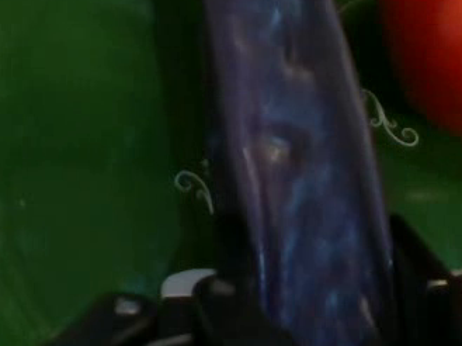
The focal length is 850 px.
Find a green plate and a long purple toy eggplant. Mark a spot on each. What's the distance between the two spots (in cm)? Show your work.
Green plate: at (21, 128), depth ≈ 22.9 cm
Long purple toy eggplant: at (292, 114), depth ≈ 17.3 cm
Difference across the image ≈ 6.4 cm
Depth difference = 22.9 − 17.3 = 5.6 cm
Total distance = √(difference across the image² + depth difference²) = √(6.4² + 5.6²) = 8.5 cm
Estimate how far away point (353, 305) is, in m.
0.162
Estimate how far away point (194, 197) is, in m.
0.229
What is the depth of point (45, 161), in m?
0.227
